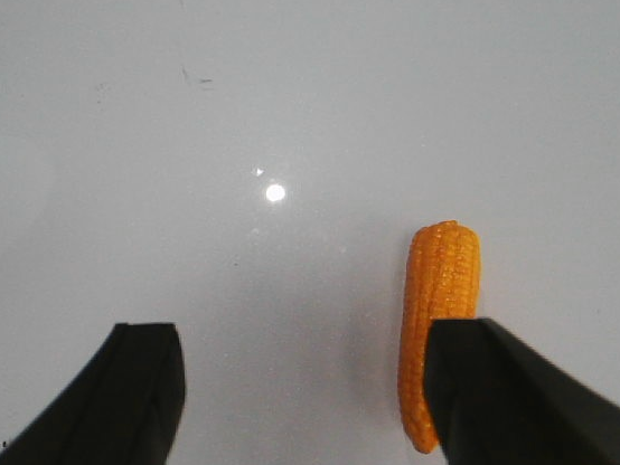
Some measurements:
Need depth of the point at (x=368, y=159) from the camera. Report lengths in centimeters. 42.5
From the camera, how far is the corn @ (x=439, y=295)? Report lengths in centimeters. 32.7
Which is farther out, the point at (x=611, y=391) or the point at (x=179, y=369)? point at (x=611, y=391)
If I drew a straight line from the corn @ (x=439, y=295) to the point at (x=320, y=288), how long would it be? Report lengths in centimeters. 8.6
How far away from the viewer does the point at (x=498, y=434) sit? Report lengths in centimeters. 8.5
Checking: how far is the point at (x=603, y=18) from my camera right now? Report lengths in centimeters. 47.9
The point at (x=203, y=386) — depth? Report lengths in centimeters. 35.3
Estimate the distance between the camera and the point at (x=320, y=288). Report lengths in centimeters. 37.9
